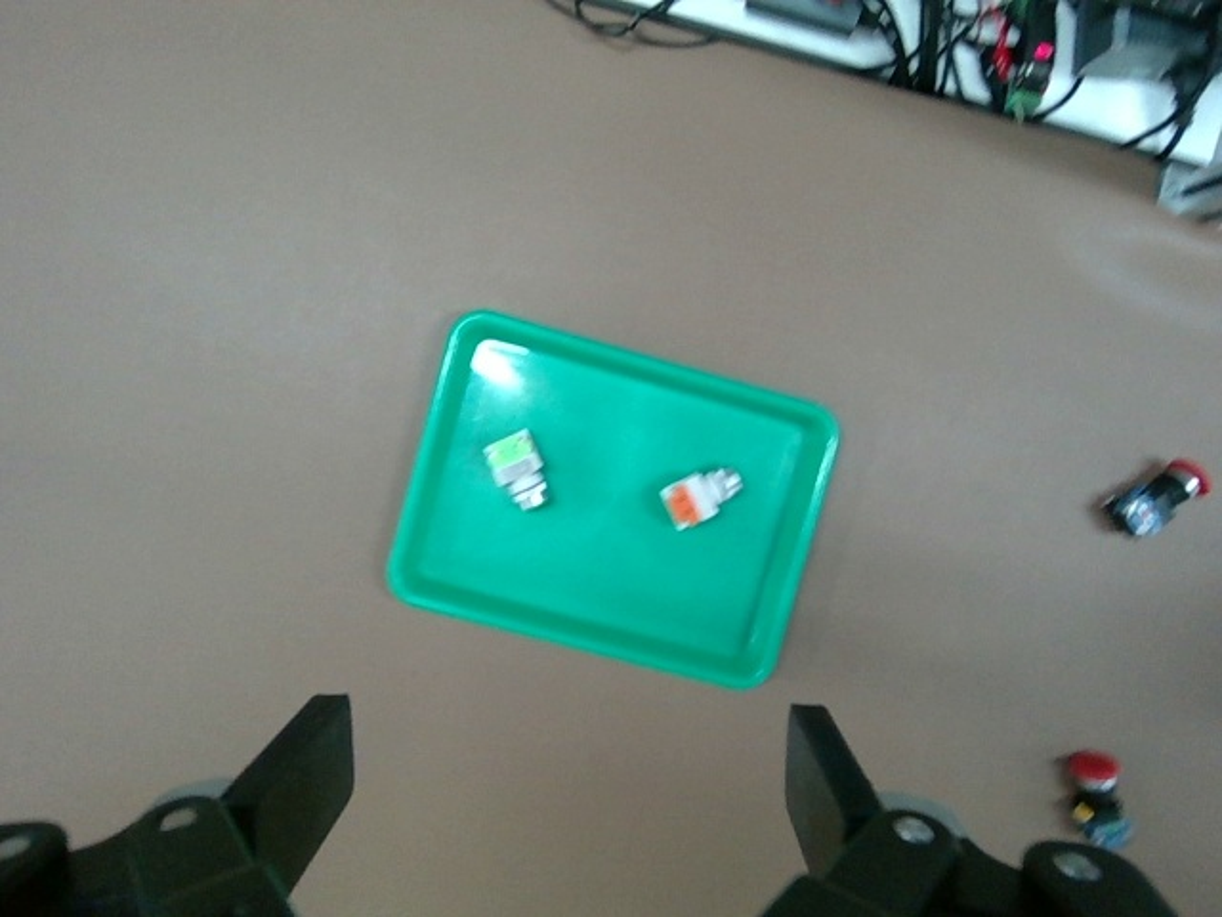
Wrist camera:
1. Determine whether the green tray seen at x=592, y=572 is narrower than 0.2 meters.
no
